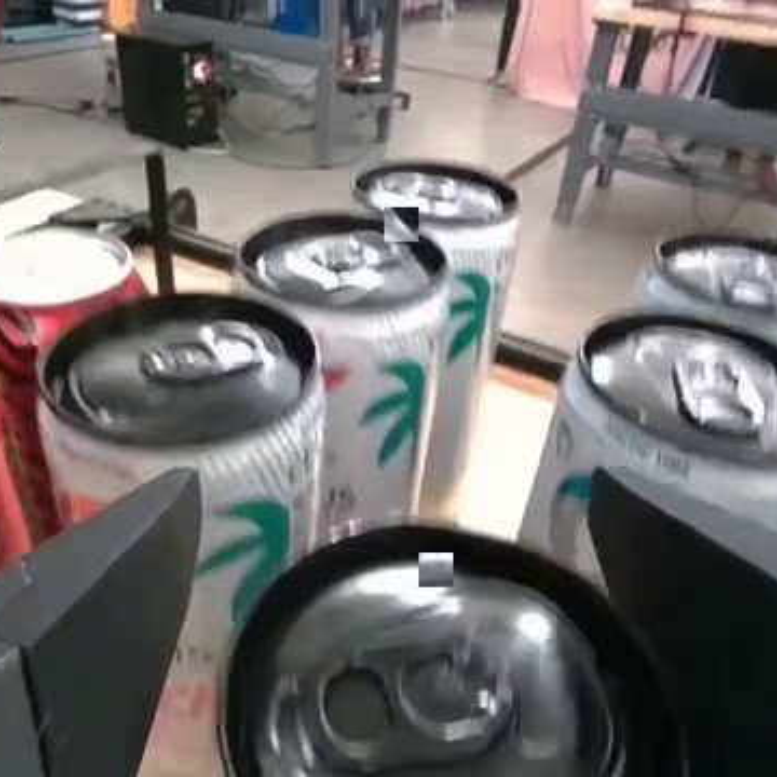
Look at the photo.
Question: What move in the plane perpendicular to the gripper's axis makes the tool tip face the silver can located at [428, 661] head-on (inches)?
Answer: right 0.0 inches, down 0.3 inches

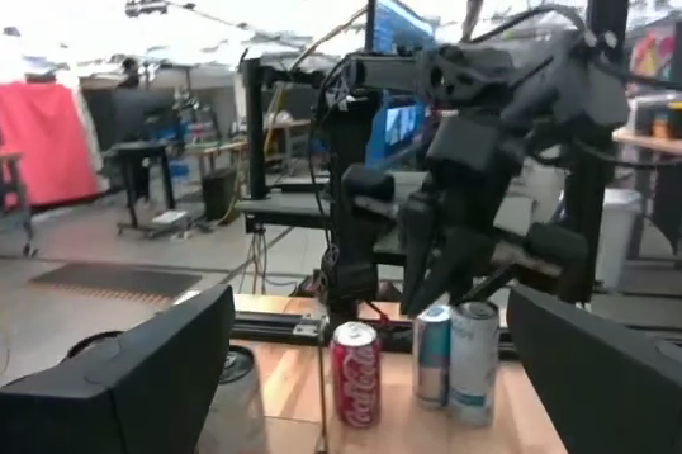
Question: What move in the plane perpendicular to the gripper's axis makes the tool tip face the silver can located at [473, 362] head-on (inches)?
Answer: right 6.1 inches, down 10.2 inches

